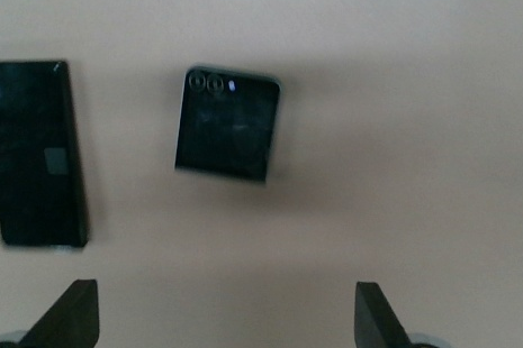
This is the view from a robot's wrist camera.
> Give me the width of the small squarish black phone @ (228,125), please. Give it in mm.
70
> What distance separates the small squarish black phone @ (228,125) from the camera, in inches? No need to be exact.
13
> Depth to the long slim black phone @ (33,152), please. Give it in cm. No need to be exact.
34
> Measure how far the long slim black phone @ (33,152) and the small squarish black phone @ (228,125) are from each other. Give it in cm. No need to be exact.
16
